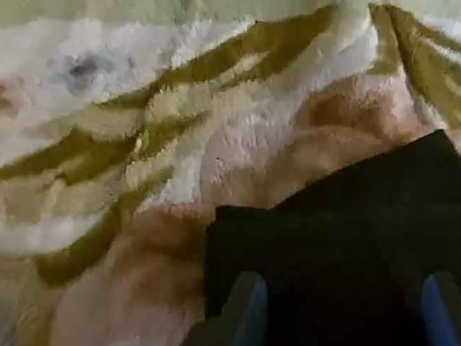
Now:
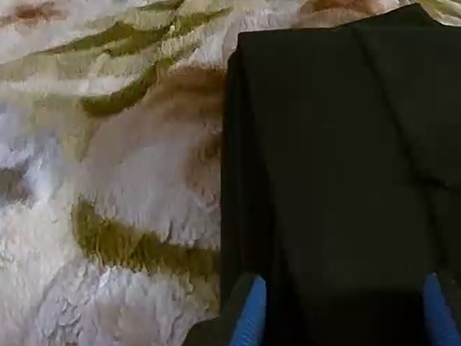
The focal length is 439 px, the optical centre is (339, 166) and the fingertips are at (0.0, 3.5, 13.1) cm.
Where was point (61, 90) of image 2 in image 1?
[11, 243]
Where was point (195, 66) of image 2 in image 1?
[168, 211]
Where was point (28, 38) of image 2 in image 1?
out of view
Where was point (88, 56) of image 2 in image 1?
[40, 187]
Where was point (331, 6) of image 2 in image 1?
[333, 122]
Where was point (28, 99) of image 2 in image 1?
out of view
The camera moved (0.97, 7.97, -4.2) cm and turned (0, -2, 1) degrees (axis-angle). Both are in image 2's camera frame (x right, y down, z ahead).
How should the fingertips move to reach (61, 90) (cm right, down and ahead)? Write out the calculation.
Match in image 1: (11, 243)
Lens distortion: too large to triangulate
Depth ≈ 20.5 cm
Right of the camera ≈ -15.3 cm
Down from the camera ≈ -4.2 cm
From the fingertips = (right, down, depth) - fingertips = (-15.3, -4.2, 20.5) - (0.0, 3.5, 13.1) = (-15.3, -7.7, 7.4) cm
Between the fingers? no
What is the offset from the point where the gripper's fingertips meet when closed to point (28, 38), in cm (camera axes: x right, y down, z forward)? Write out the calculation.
Match in image 1: out of view, so can't triangulate
Depth ≈ 23.5 cm
Right of the camera ≈ -21.2 cm
Down from the camera ≈ -8.7 cm
From the fingertips = (right, down, depth) - fingertips = (-21.2, -8.7, 23.5) - (0.0, 3.5, 13.1) = (-21.2, -12.2, 10.4) cm
Between the fingers? no
